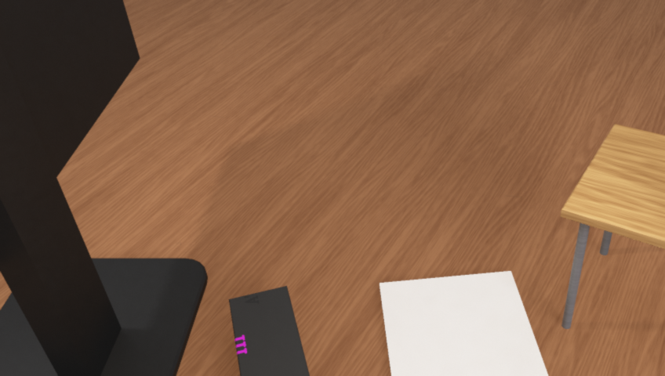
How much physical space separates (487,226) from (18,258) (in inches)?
15.13

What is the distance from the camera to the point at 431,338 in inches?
19.71

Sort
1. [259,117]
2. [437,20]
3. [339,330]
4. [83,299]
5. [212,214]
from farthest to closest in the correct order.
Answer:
[437,20]
[259,117]
[212,214]
[339,330]
[83,299]

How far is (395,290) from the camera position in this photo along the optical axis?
54.3cm

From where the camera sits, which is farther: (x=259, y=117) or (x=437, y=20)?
(x=437, y=20)

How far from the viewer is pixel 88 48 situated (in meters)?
0.536

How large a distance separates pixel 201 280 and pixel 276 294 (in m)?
0.092

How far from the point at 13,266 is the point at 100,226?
0.784 ft

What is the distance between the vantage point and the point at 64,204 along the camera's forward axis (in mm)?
448

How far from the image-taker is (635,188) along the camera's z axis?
441 mm

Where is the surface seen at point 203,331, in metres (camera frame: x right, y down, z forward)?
(-0.103, 0.115, 0.533)

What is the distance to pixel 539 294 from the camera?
53.1 centimetres

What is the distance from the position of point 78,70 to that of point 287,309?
248mm

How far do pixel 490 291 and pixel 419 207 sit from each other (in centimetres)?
12.5

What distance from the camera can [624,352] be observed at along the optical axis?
481mm

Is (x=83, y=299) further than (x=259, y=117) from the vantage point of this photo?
No

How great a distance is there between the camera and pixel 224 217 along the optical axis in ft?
2.118

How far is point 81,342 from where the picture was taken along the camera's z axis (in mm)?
467

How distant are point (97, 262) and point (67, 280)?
0.487 ft

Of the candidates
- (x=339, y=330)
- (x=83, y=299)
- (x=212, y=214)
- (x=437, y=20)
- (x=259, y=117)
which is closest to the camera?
(x=83, y=299)

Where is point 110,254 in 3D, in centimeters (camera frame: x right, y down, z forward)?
(-20.5, 6.2, 61.7)

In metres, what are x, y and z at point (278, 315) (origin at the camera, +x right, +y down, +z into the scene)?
(-0.039, 0.093, 0.487)

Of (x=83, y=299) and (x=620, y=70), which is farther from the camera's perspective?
(x=620, y=70)
